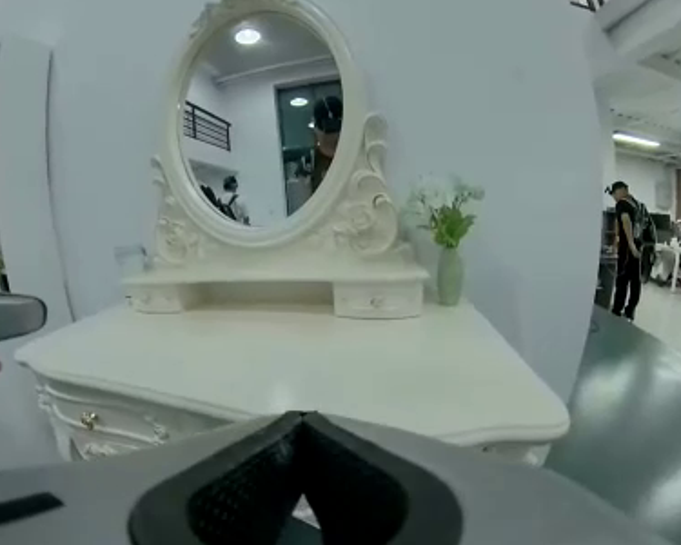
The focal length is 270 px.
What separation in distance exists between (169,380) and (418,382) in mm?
340

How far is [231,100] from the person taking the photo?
0.62 meters

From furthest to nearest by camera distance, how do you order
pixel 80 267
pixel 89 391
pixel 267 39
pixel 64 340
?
pixel 80 267
pixel 267 39
pixel 64 340
pixel 89 391

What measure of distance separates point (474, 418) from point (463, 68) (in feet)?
2.33

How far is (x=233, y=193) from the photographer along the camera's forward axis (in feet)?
2.21

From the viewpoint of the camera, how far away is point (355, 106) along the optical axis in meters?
0.56

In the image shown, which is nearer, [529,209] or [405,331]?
[405,331]

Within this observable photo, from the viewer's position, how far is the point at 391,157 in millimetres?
594

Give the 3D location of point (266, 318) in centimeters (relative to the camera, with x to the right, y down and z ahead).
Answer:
(-15.9, 10.0, 56.3)

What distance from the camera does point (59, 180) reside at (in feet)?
2.41

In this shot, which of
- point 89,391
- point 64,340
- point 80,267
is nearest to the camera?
point 89,391

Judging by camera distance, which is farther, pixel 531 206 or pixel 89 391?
pixel 531 206

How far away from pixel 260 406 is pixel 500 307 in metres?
0.63

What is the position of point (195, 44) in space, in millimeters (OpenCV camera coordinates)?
(-371, -626, 546)

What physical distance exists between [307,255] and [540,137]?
2.122 feet

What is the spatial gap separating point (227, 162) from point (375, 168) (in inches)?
15.14

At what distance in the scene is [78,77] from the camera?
0.63 metres

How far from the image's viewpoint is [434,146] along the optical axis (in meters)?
0.59

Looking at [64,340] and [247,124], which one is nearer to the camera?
[64,340]

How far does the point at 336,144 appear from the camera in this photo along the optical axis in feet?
2.01

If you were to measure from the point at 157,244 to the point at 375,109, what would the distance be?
0.69 metres

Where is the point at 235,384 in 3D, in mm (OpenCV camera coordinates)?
(-137, 149, 327)

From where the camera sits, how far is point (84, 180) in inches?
28.34
